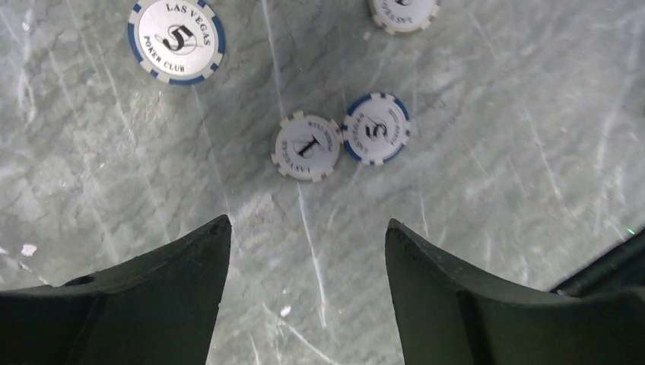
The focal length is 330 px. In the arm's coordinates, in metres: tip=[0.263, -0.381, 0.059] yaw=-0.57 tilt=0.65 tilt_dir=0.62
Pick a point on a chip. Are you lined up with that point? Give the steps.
Chip: pixel (176, 30)
Spot straight below the gripper: (291, 195)
Gap right in the picture ≈ -0.052 m
Gap up in the picture ≈ 0.082 m
Picture right, in the arm's axes = (cos(yaw), sin(yaw)) = (cos(-0.57), sin(-0.57)) = (0.842, -0.540)
Picture up, in the arm's axes = (-sin(yaw), cos(yaw)) = (0.540, 0.842)
Move = gap right × picture right + gap up × picture up = -0.052 × (0.842, -0.540) + 0.082 × (0.540, 0.842) = (0.000, 0.097) m
Goal = tip + move = (0.263, -0.381) + (0.000, 0.097) = (0.263, -0.284) m
Length of the move = √(0.000² + 0.097²) = 0.097 m
Lined up (within 0.02 m)? 0.097 ≥ 0.02, so no
